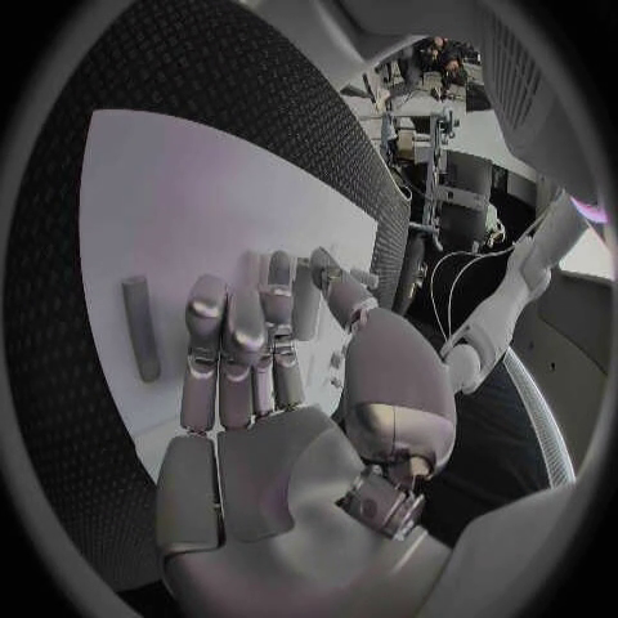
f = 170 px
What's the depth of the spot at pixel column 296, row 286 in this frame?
148 millimetres

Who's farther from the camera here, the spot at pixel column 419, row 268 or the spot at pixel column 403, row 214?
the spot at pixel column 419, row 268

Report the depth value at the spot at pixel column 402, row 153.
896 millimetres

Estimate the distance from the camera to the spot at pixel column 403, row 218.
478 millimetres

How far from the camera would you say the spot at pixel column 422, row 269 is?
1436 millimetres

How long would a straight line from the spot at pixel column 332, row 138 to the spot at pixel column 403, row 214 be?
430 millimetres

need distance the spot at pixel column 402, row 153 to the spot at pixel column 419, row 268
861 millimetres

